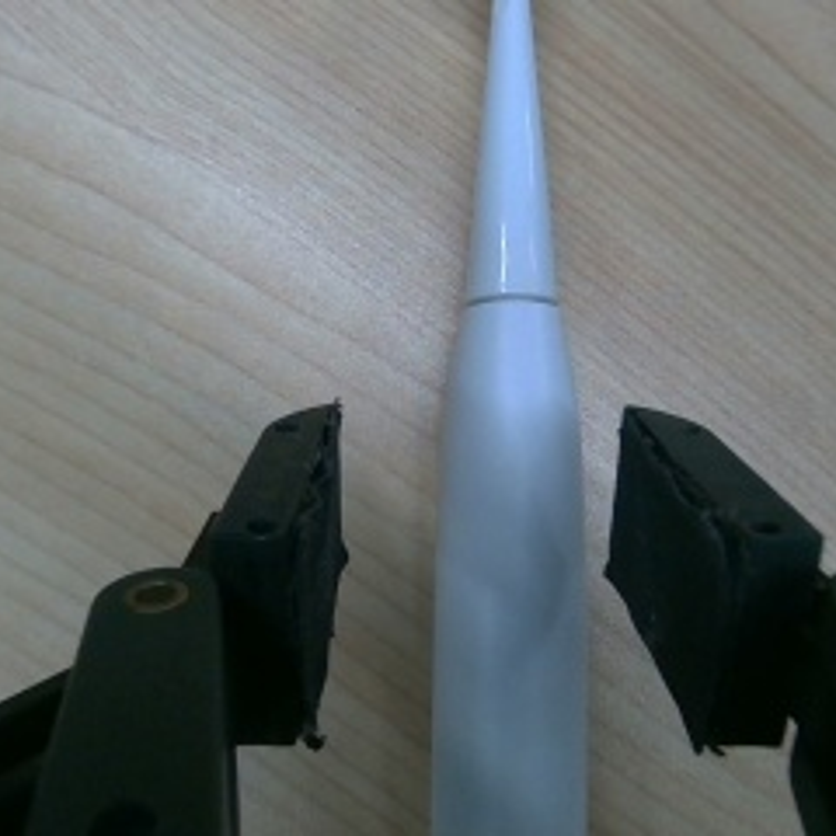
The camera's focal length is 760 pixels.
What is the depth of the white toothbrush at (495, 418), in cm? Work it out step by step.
Real size ≈ 1.7 cm
Opposite edges: (447, 418), (576, 418)
Apparent size = 576 − 447 = 129 px
Depth = focal length × real size ÷ apparent size = 760 × 1.7 ÷ 129 = 10.0 cm
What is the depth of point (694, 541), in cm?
7.7
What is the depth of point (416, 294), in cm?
14.0
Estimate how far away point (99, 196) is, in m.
0.14
